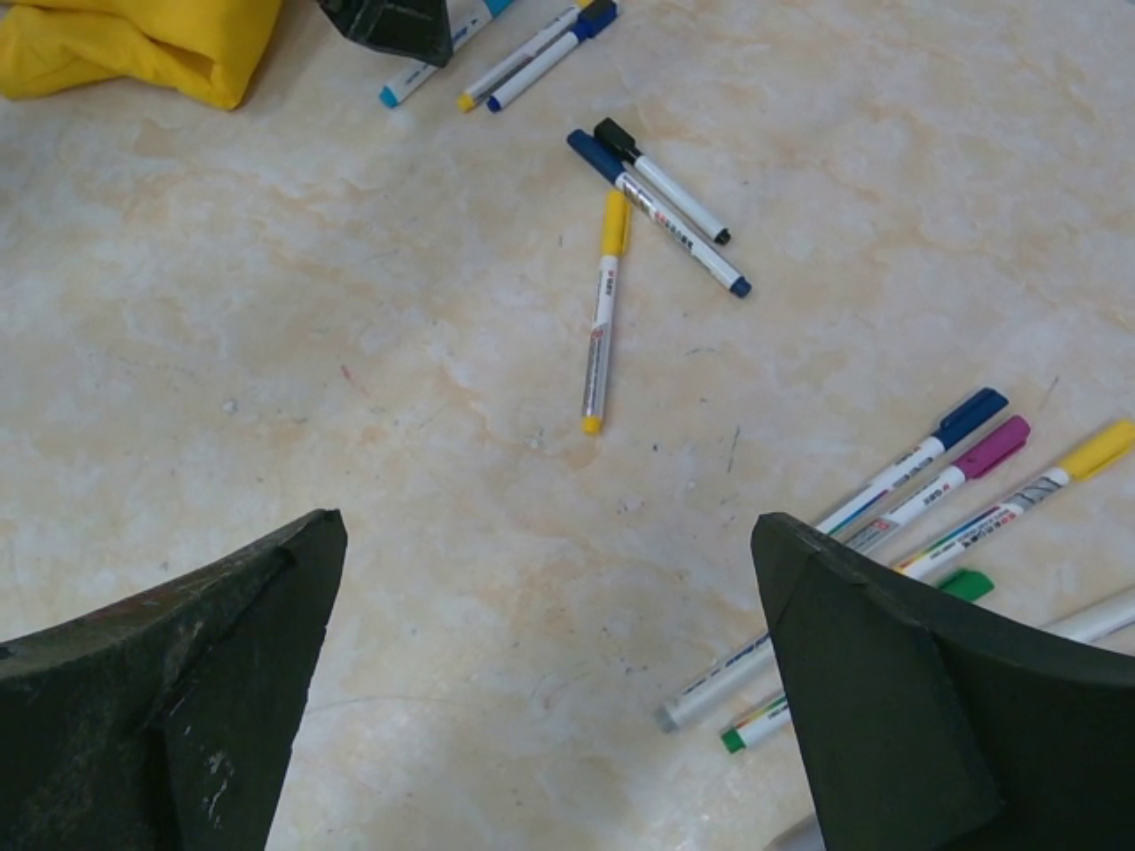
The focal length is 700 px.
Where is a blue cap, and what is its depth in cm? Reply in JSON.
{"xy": [976, 412], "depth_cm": 33.5}
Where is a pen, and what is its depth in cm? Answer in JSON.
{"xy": [616, 220], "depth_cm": 38.5}
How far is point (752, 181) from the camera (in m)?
0.396
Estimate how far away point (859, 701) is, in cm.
10.0
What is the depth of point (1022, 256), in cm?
36.8
